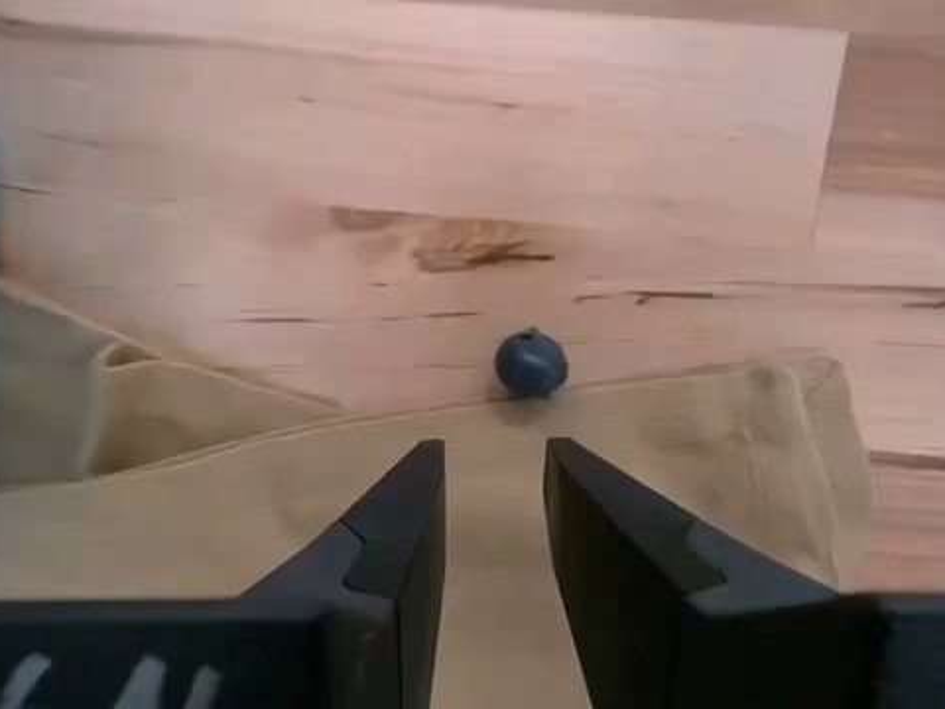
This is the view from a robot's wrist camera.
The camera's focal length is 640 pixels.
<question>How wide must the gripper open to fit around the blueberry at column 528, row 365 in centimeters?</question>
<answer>1.5 centimeters</answer>
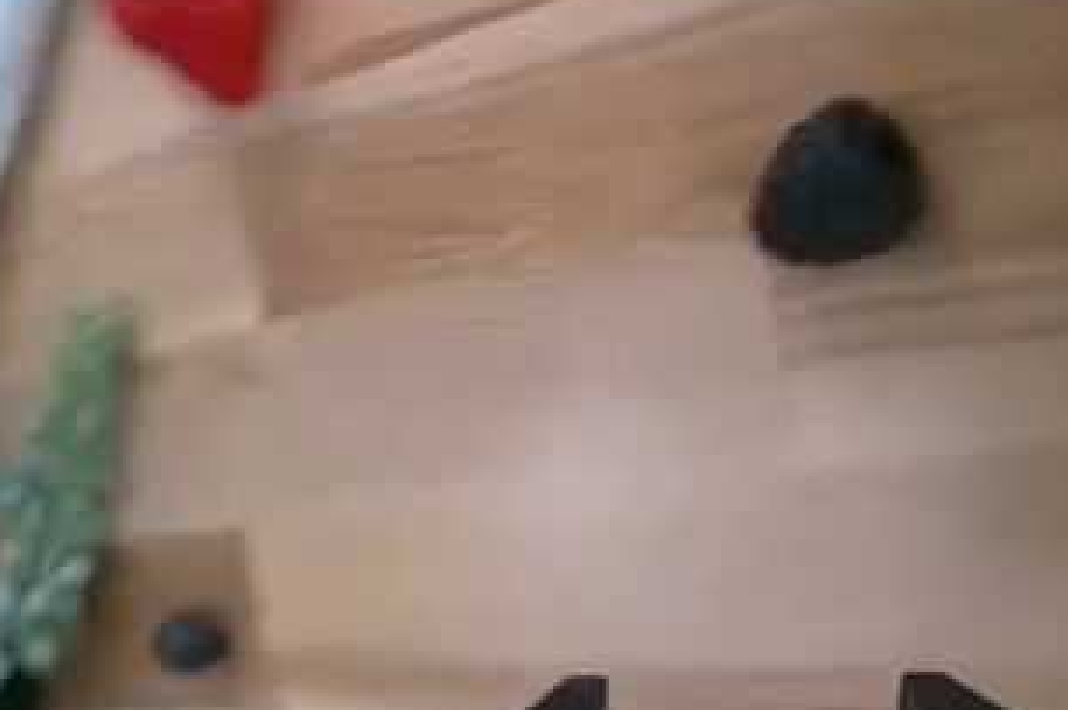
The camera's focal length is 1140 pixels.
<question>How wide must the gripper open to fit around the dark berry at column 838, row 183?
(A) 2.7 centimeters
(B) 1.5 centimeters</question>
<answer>(A)</answer>
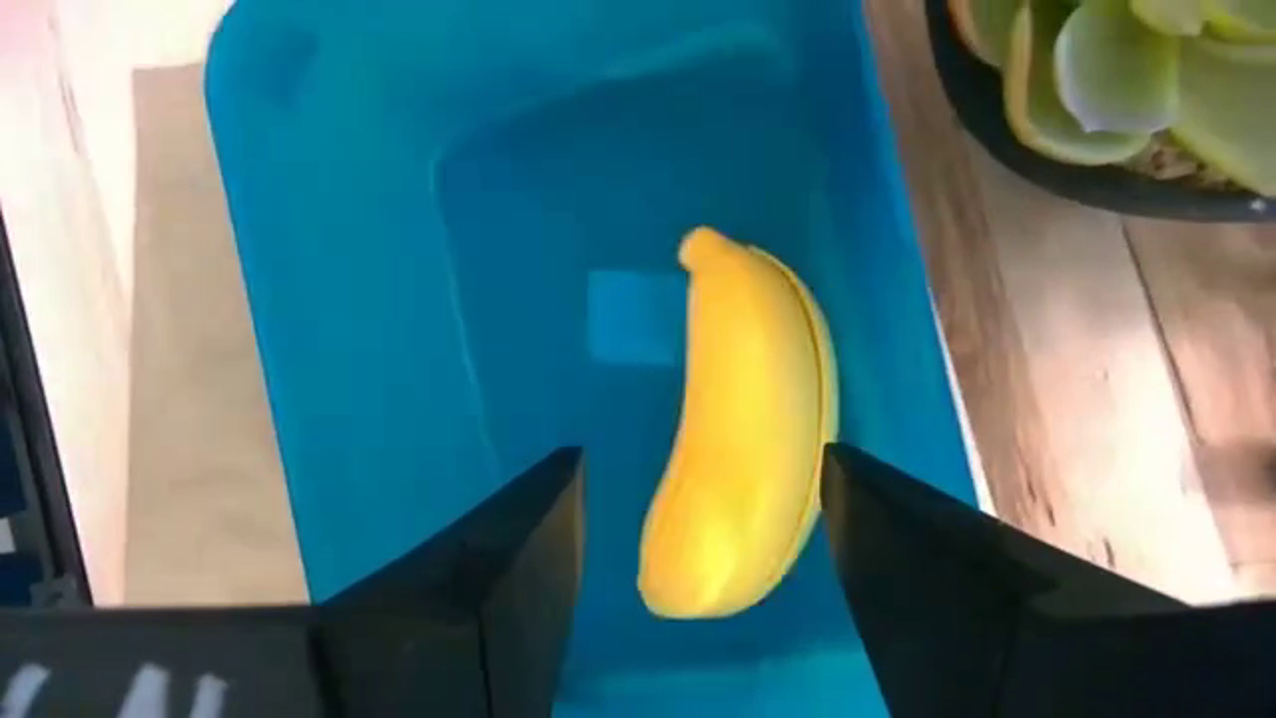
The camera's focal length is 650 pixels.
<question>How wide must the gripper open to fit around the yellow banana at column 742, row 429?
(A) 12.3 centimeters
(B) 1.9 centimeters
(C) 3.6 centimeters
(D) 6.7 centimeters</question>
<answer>(C)</answer>
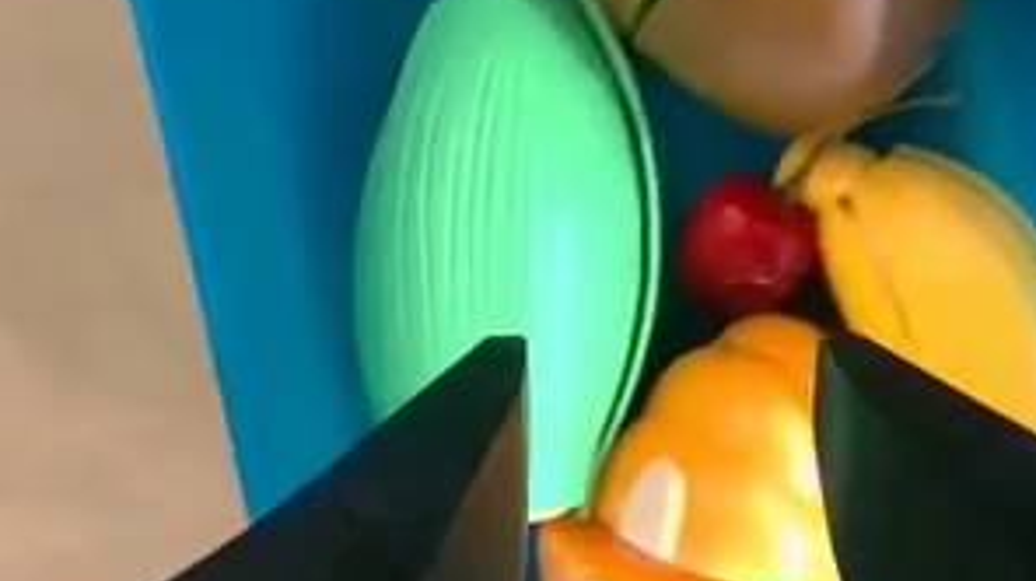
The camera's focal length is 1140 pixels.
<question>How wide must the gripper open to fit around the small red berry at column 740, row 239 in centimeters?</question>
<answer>2.2 centimeters</answer>
